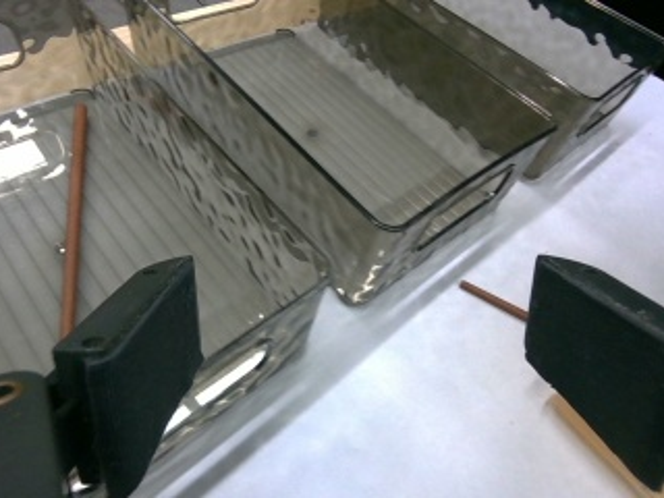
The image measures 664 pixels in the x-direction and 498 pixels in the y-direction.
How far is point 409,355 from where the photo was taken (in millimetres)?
250

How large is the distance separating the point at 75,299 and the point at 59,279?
1.7cm

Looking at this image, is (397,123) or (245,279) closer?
(245,279)

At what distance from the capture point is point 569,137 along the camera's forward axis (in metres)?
0.32

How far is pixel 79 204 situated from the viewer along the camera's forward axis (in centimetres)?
26.4

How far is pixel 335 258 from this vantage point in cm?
24.5

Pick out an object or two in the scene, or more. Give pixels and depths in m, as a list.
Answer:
- stick (71, 220): 0.255 m

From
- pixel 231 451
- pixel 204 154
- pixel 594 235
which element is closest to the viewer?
pixel 231 451

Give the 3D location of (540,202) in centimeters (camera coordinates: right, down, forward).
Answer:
(15.8, -3.6, 34.3)

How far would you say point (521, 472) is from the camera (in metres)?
0.22

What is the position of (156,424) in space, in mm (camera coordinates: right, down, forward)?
(-31, 31, 78)

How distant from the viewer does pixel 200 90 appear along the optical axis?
27.3 cm

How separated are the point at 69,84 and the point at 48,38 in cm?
3.4

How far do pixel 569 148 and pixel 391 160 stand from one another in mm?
146

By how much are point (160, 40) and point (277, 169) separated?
0.402 ft

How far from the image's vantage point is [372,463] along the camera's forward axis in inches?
8.42

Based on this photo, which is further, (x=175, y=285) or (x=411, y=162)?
(x=411, y=162)

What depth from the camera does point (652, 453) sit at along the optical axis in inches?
2.72
